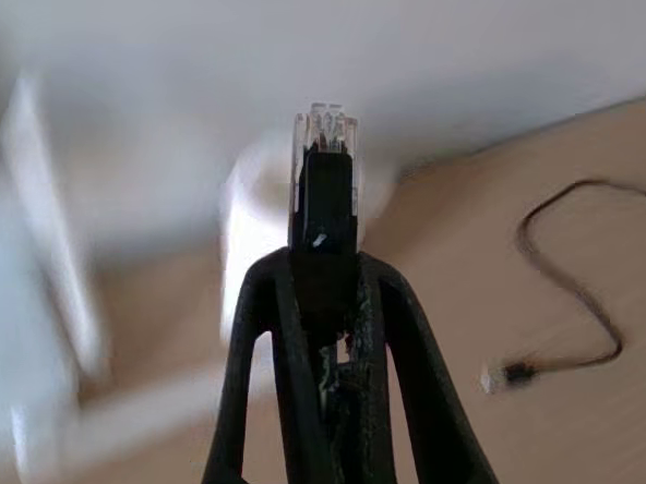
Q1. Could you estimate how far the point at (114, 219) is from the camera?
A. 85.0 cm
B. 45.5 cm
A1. B

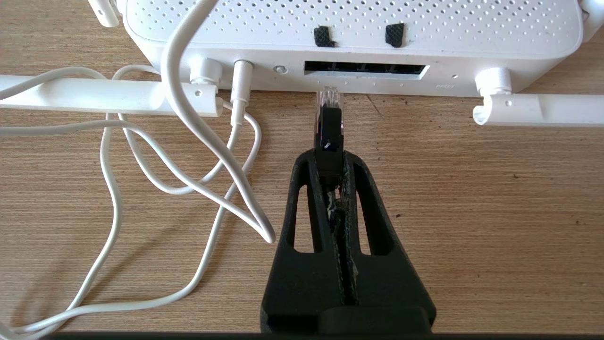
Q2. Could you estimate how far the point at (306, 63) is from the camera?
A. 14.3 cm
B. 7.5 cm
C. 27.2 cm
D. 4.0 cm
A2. A

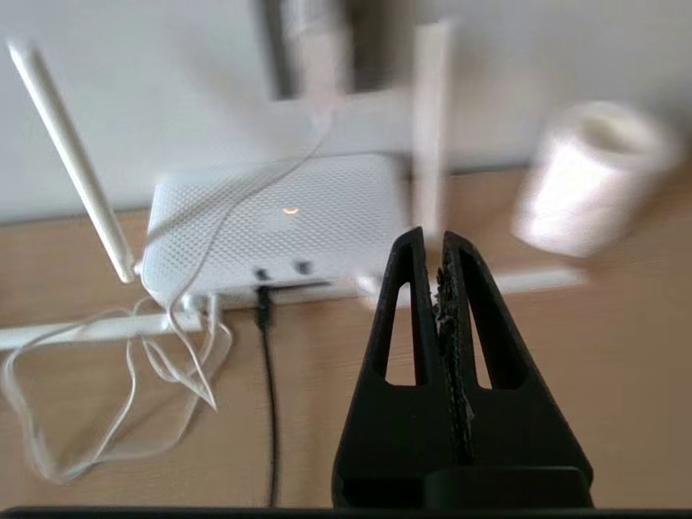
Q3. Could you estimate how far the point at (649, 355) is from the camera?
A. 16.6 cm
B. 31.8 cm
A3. B

